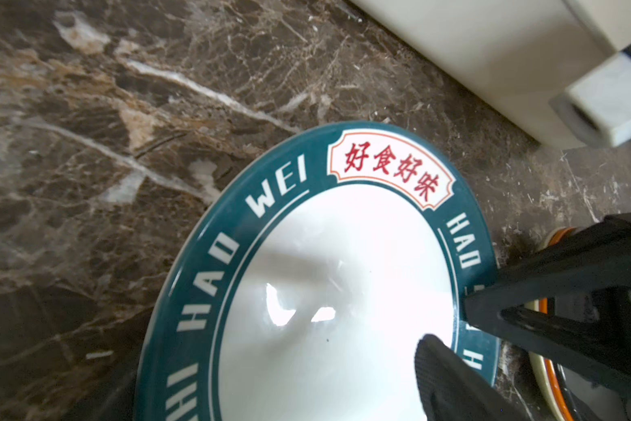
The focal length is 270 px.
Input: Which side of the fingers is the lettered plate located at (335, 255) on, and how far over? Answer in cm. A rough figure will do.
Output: right by 2 cm
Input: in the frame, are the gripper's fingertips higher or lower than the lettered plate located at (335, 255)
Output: lower
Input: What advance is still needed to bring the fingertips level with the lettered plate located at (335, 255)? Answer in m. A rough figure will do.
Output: 0.04 m
